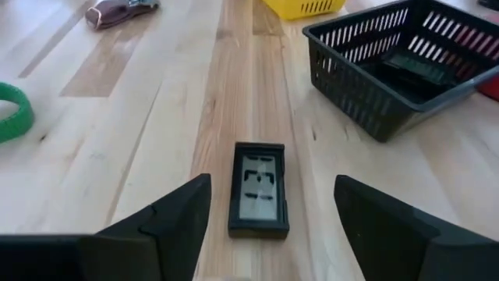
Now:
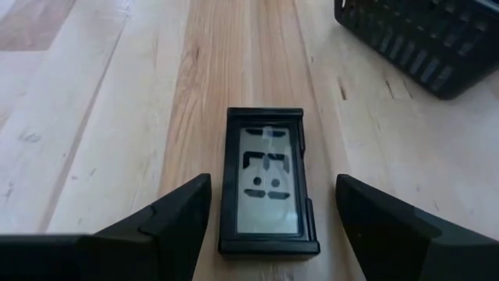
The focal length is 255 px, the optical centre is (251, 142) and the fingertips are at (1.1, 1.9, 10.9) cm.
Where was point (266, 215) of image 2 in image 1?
[257, 209]
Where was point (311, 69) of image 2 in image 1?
[293, 119]
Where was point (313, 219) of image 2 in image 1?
[286, 212]
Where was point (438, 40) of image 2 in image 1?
[370, 105]
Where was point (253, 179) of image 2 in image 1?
[250, 187]
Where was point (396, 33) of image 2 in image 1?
[348, 98]
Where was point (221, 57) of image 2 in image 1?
[231, 107]
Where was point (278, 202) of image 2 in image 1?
[266, 201]
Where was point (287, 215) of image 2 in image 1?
[270, 209]
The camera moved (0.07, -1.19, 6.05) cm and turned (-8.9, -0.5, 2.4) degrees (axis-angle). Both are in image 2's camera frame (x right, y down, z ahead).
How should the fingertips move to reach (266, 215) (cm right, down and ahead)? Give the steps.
In image 1: (257, 209)
Lens distortion: small
Corrected for the turn = (257, 209) rotated by (8.9, 0.5, -2.4) degrees = (261, 168)
Disparity in y = 168 - 215 = -47 px
Pixels from centre = 168 - 142 = 26 px
Depth = (focal length * move down - pixels from centre * move ahead) / disparity = (255 * (-1.19) - 26 * 6.05) / (-47) = (-303.45 - 157.3) / (-47) = -460.75 / (-47) = 9.8 cm
Right of the camera = (x - centre x) * depth / focal length = (266 - 251) * 9.8 / 255 = 0.6 cm
Down from the camera = (y - centre y) * depth / focal length = (215 - 142) * 9.8 / 255 = 2.8 cm
From the fingertips = (right, down, depth) - fingertips = (0.6, 2.8, 9.8) - (1.1, 1.9, 10.9) = (-0.5, 0.9, -1.1) cm
Between the fingers? yes
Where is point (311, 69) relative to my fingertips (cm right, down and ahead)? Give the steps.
In image 1: (293, 119)
Lens distortion: small
Corrected for the turn = (293, 119) rotated by (8.9, 0.5, -2.4) degrees = (295, 76)
Disparity in x = 295 - 311 = -16 px
Pixels from centre = 295 - 251 = 44 px
Depth = (focal length * move right - pixels from centre * move ahead) / disparity = (255 * 0.07 - 44 * 6.05) / (-16) = (17.85 - 266.2) / (-16) = -248.35 / (-16) = 15.5 cm
Right of the camera = (x - centre x) * depth / focal length = (311 - 251) * 15.5 / 255 = 3.6 cm
Down from the camera = (y - centre y) * depth / focal length = (69 - 142) * 15.5 / 255 = -4.4 cm
From the fingertips = (right, down, depth) - fingertips = (3.6, -4.4, 15.5) - (1.1, 1.9, 10.9) = (2.5, -6.3, 4.6) cm
Between the fingers? no
